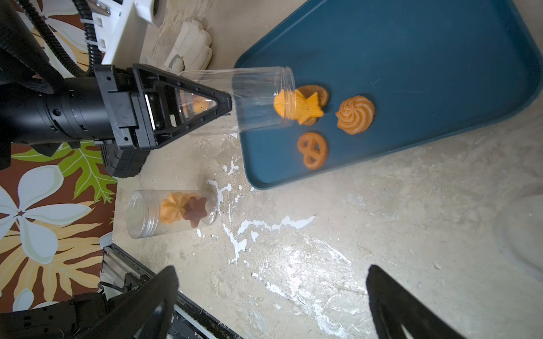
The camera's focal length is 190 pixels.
[INFO] width across the swirl cookie @ [355, 113]: 39 millimetres
[INFO] more distant: the white glove or the pretzel cookie @ [312, 149]: the white glove
[INFO] the blue tray depth estimate: 200 millimetres
